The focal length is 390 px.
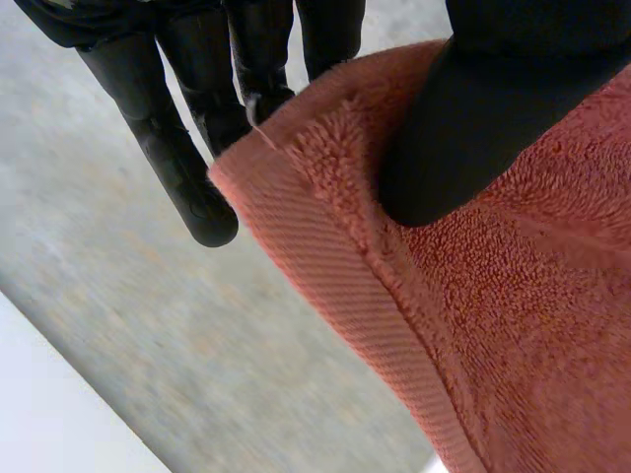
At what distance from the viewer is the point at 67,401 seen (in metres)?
0.630

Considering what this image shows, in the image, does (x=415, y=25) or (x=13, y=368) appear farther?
(x=415, y=25)

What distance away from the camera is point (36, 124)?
2.421 ft

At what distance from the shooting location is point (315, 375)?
65.7 centimetres

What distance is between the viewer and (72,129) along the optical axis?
736 millimetres

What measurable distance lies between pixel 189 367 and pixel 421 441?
1.345 feet

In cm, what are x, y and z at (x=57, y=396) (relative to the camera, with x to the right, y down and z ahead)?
(-42.7, 25.9, 63.3)

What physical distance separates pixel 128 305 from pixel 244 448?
314 millimetres

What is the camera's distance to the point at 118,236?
27.54 inches

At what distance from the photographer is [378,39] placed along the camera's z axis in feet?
2.552

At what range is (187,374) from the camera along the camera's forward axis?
2.151 feet

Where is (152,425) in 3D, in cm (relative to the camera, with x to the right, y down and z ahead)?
(-27.4, 30.9, 64.0)

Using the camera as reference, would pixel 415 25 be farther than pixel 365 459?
Yes

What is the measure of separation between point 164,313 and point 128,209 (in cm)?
20.5

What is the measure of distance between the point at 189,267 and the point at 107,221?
0.177m

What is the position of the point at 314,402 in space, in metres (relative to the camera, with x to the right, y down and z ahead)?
(-0.004, 0.274, 0.649)

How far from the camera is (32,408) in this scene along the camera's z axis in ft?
1.934

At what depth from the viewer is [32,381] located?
63.6cm

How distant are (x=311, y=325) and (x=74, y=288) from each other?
0.425 meters

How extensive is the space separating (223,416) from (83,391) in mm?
241
